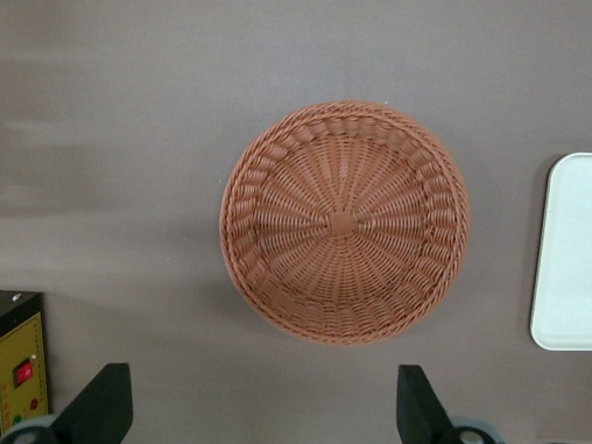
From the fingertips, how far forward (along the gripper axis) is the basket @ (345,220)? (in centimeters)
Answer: 41.6
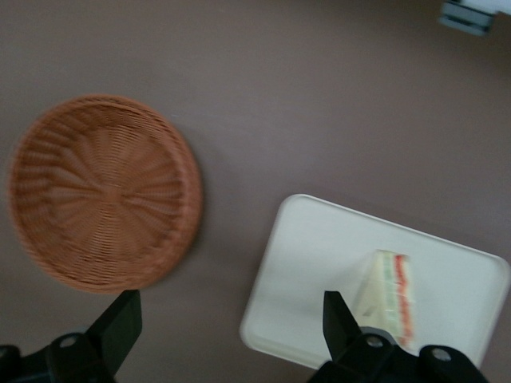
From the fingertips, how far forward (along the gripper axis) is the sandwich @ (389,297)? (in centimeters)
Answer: 27.3
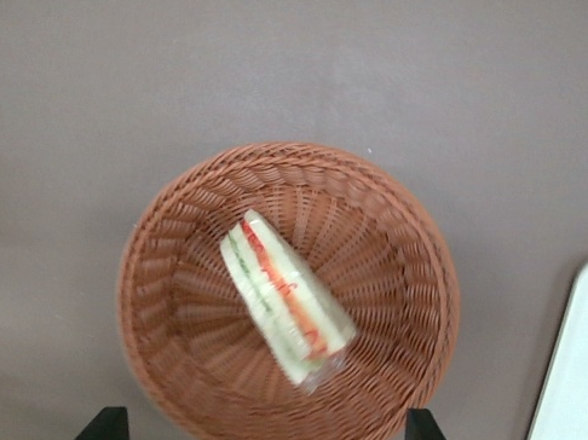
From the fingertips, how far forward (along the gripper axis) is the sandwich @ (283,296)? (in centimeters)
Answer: 19.3
